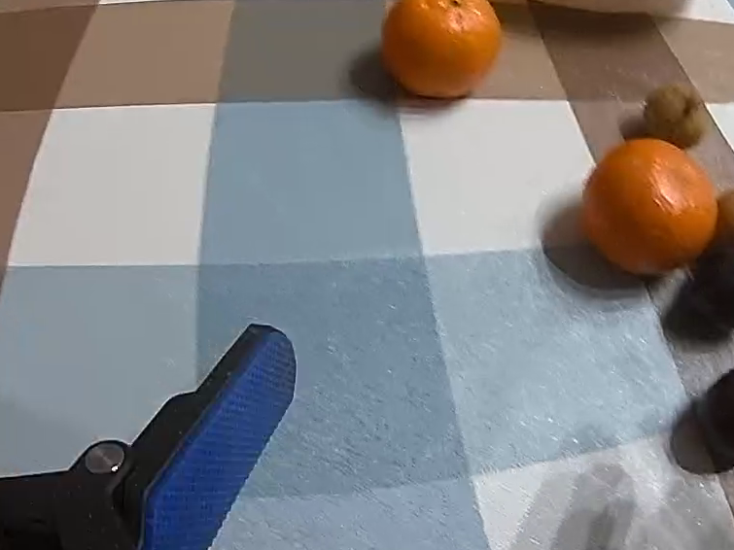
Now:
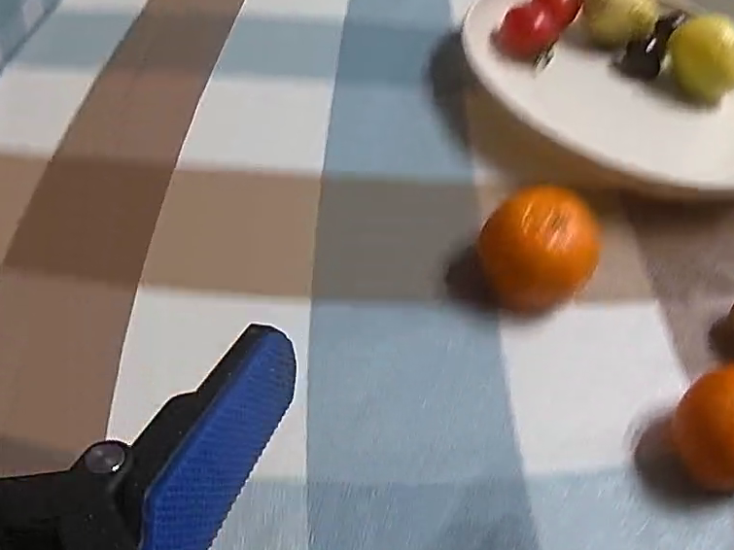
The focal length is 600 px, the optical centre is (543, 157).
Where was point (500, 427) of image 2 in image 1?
[398, 208]
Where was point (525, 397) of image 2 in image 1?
[426, 181]
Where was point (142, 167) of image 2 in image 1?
[66, 9]
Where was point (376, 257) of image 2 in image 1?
[282, 62]
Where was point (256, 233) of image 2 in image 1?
[168, 51]
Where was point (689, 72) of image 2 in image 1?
out of view
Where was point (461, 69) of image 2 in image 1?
out of view
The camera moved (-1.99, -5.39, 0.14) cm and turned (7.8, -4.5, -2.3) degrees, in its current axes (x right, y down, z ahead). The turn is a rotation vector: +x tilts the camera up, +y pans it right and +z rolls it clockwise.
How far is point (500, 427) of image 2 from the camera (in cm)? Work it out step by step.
Match in image 1: (398, 208)
Lens distortion: too large to triangulate
Estimated depth ≈ 20.2 cm
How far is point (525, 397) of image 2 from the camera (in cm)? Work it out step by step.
Match in image 1: (426, 181)
Lens distortion: too large to triangulate
Estimated depth ≈ 21.3 cm
